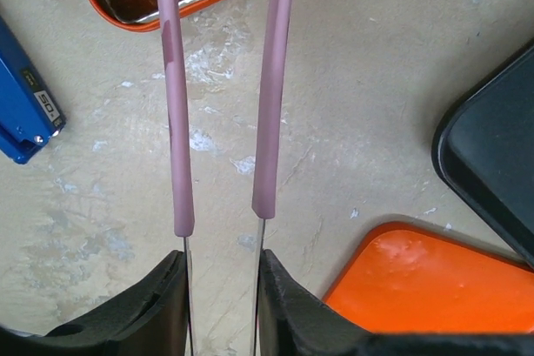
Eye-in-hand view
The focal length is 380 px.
<question>The black tray near (x=521, y=137) won't move. To reach it, does the orange lid near (x=418, y=284) go up or down in the image?</question>
<answer>up</answer>
<question>The orange lid near (x=418, y=284) doesn't move. Which way, right or left, does the black tray near (x=521, y=137) need to travel in the image to reach it?</question>
<answer>left</answer>
